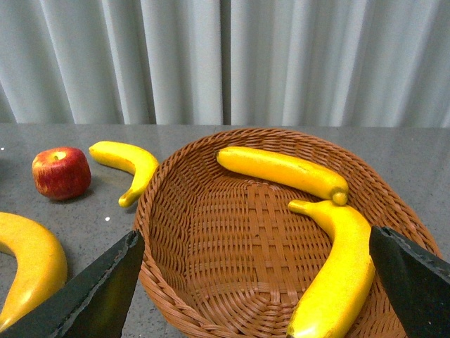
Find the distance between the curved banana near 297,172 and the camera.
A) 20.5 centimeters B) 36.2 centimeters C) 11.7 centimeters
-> B
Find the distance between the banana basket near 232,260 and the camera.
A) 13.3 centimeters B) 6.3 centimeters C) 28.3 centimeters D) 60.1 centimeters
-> C
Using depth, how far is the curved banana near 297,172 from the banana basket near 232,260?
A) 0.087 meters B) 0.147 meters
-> B
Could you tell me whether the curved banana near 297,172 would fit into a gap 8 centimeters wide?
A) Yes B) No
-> A
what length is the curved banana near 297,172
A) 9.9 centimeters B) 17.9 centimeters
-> B
